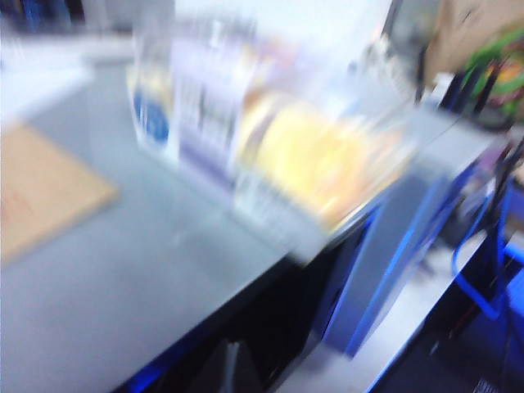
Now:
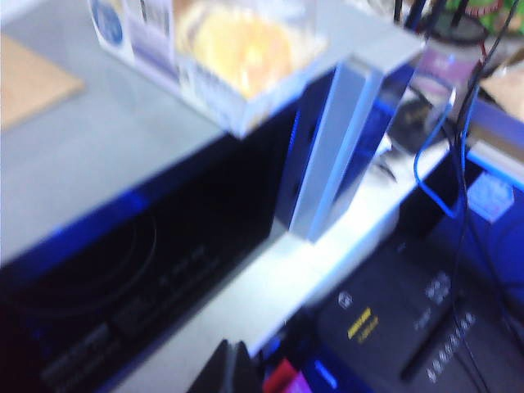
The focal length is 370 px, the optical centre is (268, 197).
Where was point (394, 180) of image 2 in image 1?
[429, 277]
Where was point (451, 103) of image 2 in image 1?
[490, 195]
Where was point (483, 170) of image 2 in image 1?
[522, 267]
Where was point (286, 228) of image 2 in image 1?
[320, 339]
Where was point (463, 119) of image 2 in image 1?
[498, 209]
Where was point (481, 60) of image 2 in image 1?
[507, 151]
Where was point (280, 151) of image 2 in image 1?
[327, 258]
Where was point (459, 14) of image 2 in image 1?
[483, 101]
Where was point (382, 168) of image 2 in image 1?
[418, 263]
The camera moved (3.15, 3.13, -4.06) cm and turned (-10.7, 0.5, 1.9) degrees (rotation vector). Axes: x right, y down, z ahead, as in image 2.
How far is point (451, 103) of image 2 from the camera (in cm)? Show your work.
In image 1: (490, 195)
Lens distortion: small
With the camera's turn undone = (490, 195) rotated by (10.7, -0.5, -1.9) degrees = (489, 118)
Shift in x = 489 − 451 = 38 px
Pixels from centre = 489 − 268 = 221 px
Depth = (focal length × move right − pixels from centre × move ahead) ÷ shift = (370 × 3.15 − 221 × (-4.06)) ÷ 38 = (1165.5 − (-897.26)) ÷ 38 = 2062.76 ÷ 38 = 54.3 cm
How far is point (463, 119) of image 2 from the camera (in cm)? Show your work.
In image 1: (498, 209)
Lens distortion: small
With the camera's turn undone = (498, 209) rotated by (10.7, -0.5, -1.9) degrees = (496, 132)
Shift in x = 496 − 463 = 33 px
Pixels from centre = 496 − 268 = 228 px
Depth = (focal length × move right − pixels from centre × move ahead) ÷ shift = (370 × 3.15 − 228 × (-4.06)) ÷ 33 = (1165.5 − (-925.68)) ÷ 33 = 2091.18 ÷ 33 = 63.4 cm
